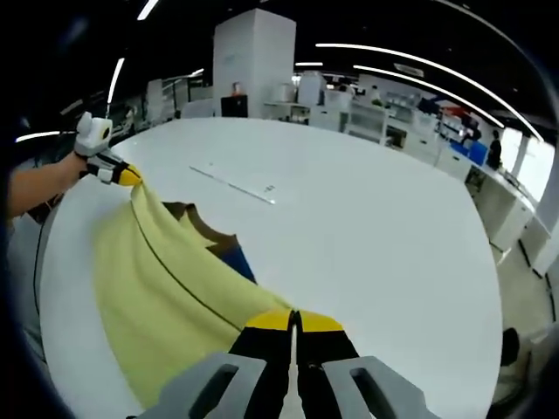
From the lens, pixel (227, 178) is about 36 centimeters away.
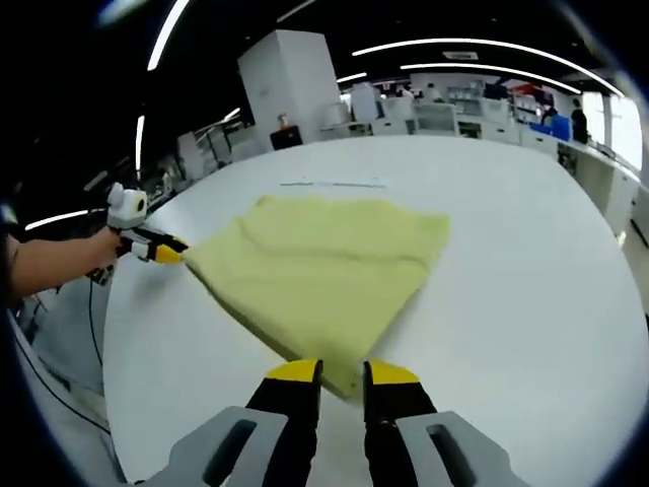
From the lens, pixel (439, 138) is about 63 centimeters away.
